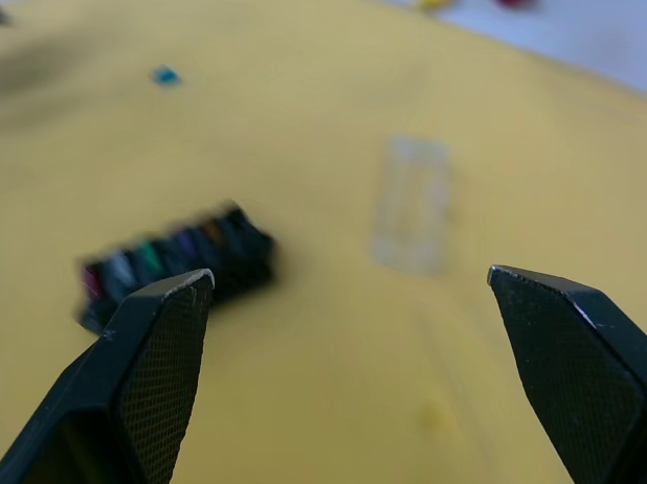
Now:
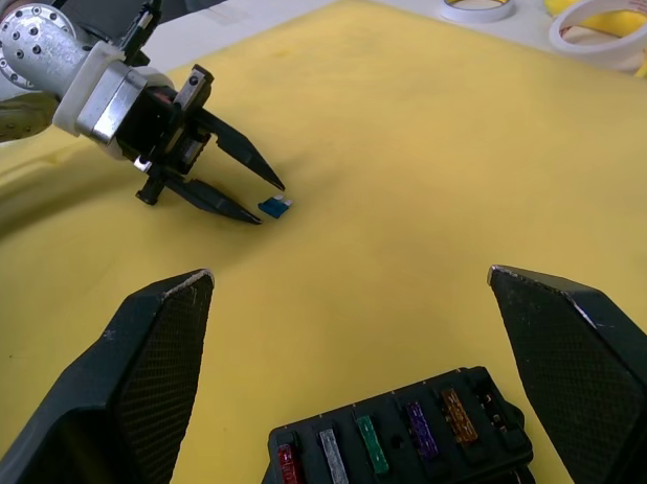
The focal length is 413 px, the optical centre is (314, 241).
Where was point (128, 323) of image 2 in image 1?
on the gripper
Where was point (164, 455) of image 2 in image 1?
on the gripper
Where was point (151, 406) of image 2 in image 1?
on the gripper
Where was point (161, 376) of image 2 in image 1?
on the gripper
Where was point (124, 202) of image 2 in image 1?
out of view
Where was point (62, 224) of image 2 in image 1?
out of view
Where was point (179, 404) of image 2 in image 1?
on the gripper
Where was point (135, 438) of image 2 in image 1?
on the gripper
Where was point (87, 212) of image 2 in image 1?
out of view
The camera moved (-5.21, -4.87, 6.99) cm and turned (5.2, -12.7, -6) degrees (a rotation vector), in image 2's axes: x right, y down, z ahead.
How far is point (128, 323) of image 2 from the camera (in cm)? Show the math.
Same point in image 1: it moves with the camera, so can't triangulate
Depth ≈ 6.8 cm
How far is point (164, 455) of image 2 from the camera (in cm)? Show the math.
Same point in image 1: it moves with the camera, so can't triangulate
Depth ≈ 7.1 cm
